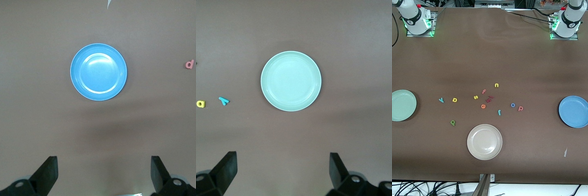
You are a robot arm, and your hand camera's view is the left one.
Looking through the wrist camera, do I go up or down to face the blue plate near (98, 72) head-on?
Up, in its own frame.

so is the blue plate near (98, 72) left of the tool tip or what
yep

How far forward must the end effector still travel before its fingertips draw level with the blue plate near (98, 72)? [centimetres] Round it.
Estimated 42 cm.

